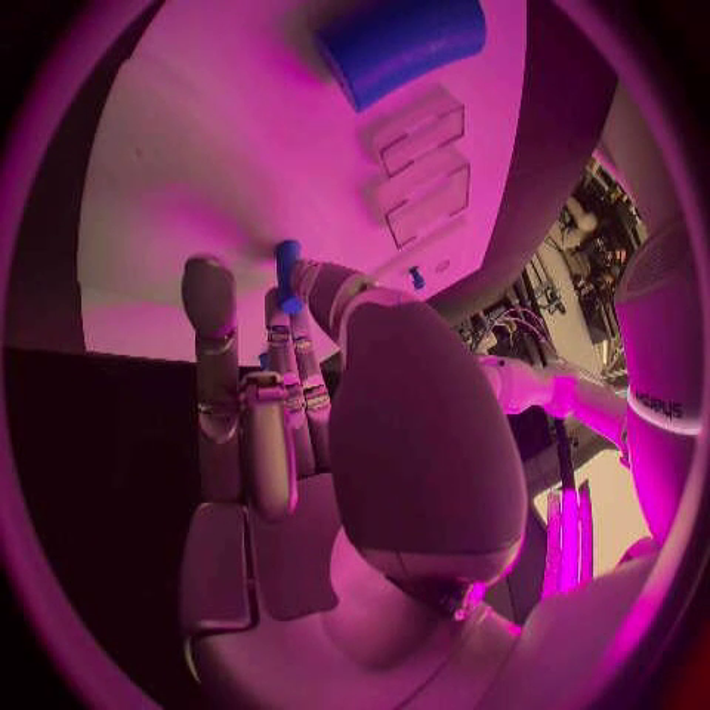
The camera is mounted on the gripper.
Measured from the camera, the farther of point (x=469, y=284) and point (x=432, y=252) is point (x=469, y=284).
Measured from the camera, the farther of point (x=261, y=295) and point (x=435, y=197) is point (x=261, y=295).
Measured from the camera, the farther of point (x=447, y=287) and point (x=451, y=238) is point (x=447, y=287).
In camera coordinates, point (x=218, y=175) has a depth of 7.4 cm.
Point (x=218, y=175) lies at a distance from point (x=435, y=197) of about 13.9 cm.
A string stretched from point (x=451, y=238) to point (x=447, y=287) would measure 15.4 cm.
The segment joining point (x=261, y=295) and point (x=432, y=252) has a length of 18.3 cm.
